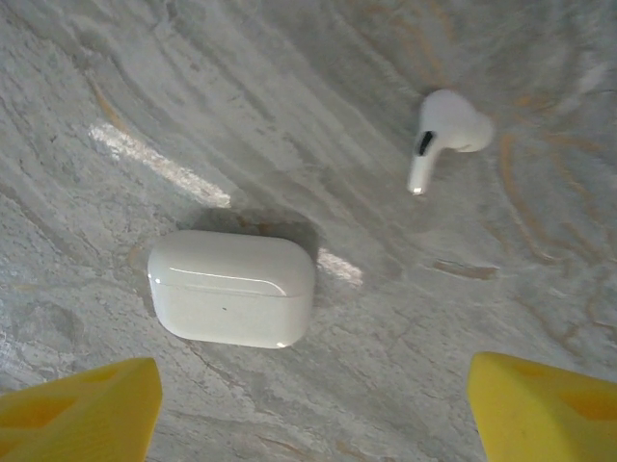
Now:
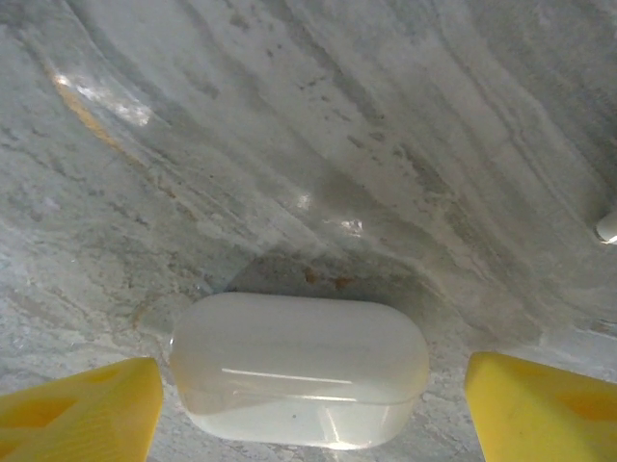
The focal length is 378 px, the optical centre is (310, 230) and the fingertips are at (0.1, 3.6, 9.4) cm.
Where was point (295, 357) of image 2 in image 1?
[223, 262]
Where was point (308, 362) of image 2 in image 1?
[231, 265]
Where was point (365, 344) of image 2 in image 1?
[269, 257]
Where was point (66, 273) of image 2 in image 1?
[89, 220]
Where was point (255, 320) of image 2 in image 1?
[201, 241]
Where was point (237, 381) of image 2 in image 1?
[185, 278]
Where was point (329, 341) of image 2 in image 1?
[246, 254]
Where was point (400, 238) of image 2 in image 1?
[294, 194]
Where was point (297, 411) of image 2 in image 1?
[225, 303]
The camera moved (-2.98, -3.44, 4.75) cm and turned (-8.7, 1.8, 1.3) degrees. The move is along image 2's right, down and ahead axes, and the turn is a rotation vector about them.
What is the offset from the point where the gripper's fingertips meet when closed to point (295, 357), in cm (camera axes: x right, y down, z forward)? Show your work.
Same point in image 1: (223, 262)
Lens distortion: small
Corrected for the turn = (223, 262) rotated by (8.7, -1.8, -1.3) degrees = (211, 207)
Disparity in y = 207 − 357 = -150 px
Pixels from centre = 207 − 230 = -23 px
Depth = (focal length × move down − pixels from centre × move ahead) ÷ disparity = (378 × (-3.44) − (-23) × 4.75) ÷ (-150) = (-1300.32 − (-109.25)) ÷ (-150) = -1191.07 ÷ (-150) = 7.9 cm
Right of the camera = (x − centre x) × depth ÷ focal length = (295 − 310) × 7.9 ÷ 378 = -0.3 cm
Down from the camera = (y − centre y) × depth ÷ focal length = (357 − 230) × 7.9 ÷ 378 = 2.7 cm
From the fingertips = (right, down, depth) − fingertips = (-0.3, 2.7, 7.9) − (0.1, 3.6, 9.4) = (-0.4, -0.9, -1.5) cm
Would the fingertips close on that exact spot? maybe
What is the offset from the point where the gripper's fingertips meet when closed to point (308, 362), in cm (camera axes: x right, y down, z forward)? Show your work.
Same point in image 1: (231, 265)
Lens distortion: small
Corrected for the turn = (231, 265) rotated by (8.7, -1.8, -1.3) degrees = (219, 209)
Disparity in y = 209 − 362 = -153 px
Pixels from centre = 209 − 230 = -21 px
Depth = (focal length × move down − pixels from centre × move ahead) ÷ disparity = (378 × (-3.44) − (-21) × 4.75) ÷ (-153) = (-1300.32 − (-99.75)) ÷ (-153) = -1200.57 ÷ (-153) = 7.8 cm
Right of the camera = (x − centre x) × depth ÷ focal length = (308 − 310) × 7.8 ÷ 378 = 0.0 cm
Down from the camera = (y − centre y) × depth ÷ focal length = (362 − 230) × 7.8 ÷ 378 = 2.7 cm
From the fingertips = (right, down, depth) − fingertips = (0.0, 2.7, 7.8) − (0.1, 3.6, 9.4) = (-0.1, -0.9, -1.6) cm
Would the fingertips close on that exact spot? maybe
